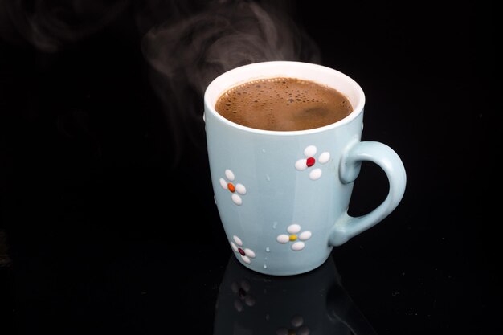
**Question:** Where along the depth axis is the mug handle, counting from the camera? Give it in m. Return JSON.
**Answer:** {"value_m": 0.689}

**Question:** Where along the depth axis is the spot at 126,199, counting from the camera? Give it in m. Return JSON.
**Answer:** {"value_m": 0.773}

**Question:** Where along the depth axis is the light blue mug at 284,181, counting from the camera? Give it in m. Return JSON.
**Answer:** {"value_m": 0.673}

**Question:** Where along the depth axis is the coffee in mug at 284,104, counting from the camera? Give it in m. Return JSON.
**Answer:** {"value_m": 0.718}

**Question:** Where along the depth axis is the mug rim, counting from the camera? Give it in m. Return JSON.
**Answer:** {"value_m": 0.735}

**Question:** Where along the depth axis is the spot at 296,238, counting from the camera? Give it in m. Return JSON.
**Answer:** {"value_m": 0.697}

**Question:** Is the gap between the camera and the spot at 191,63 smaller than 0.6 m? Return JSON.
**Answer:** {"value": false}

